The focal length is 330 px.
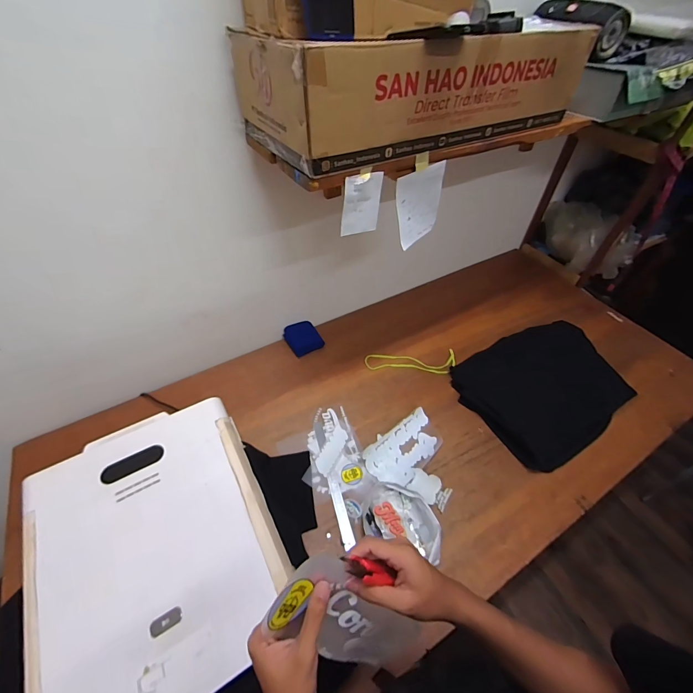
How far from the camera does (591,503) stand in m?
0.860

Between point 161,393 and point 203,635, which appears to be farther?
point 161,393

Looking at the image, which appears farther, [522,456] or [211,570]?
[522,456]

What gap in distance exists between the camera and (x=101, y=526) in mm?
627

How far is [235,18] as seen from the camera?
609mm

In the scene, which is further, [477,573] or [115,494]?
[477,573]

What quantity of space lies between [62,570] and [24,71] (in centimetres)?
84.2

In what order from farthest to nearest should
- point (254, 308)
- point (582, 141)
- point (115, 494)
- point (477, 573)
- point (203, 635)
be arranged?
point (582, 141) > point (254, 308) > point (477, 573) > point (115, 494) > point (203, 635)

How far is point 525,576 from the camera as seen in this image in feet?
4.733

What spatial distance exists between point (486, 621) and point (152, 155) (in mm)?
984

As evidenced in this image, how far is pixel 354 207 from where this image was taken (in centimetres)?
59.8

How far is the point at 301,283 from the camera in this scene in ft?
3.767

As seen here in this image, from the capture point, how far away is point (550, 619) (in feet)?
4.329

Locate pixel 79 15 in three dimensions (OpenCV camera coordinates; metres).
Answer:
(-0.432, -0.535, 0.542)

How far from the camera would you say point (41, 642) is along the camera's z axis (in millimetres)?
521

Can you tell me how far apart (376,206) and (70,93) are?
583 mm

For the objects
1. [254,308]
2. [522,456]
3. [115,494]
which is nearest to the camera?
[115,494]

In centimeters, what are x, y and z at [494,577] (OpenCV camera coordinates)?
(33.0, 51.8, 75.0)

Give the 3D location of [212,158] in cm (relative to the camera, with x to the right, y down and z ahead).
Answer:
(-31.0, -43.6, 77.7)

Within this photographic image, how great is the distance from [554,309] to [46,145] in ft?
5.146

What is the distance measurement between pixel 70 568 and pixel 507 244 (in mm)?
1799

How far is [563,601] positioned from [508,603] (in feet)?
0.827

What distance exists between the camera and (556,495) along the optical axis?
0.879 metres
